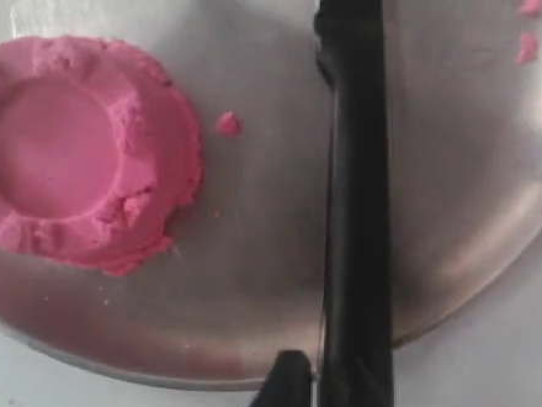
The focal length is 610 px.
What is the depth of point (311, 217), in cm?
20.8
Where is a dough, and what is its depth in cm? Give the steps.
Pixel: (64, 148)
Endpoints: (44, 256), (94, 37)
Span in pixels = sqrt((94 - 44)**2 + (256 - 37)**2) = 225 px
True span ~ 6.5 cm
Distance = focal length * true span / span in pixels = 610 * 6.5 / 225 = 17.6 cm
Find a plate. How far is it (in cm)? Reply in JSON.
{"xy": [520, 221], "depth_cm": 20.4}
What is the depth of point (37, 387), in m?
0.23
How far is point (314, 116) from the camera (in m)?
0.21
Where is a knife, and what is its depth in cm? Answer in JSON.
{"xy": [355, 184], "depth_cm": 17.7}
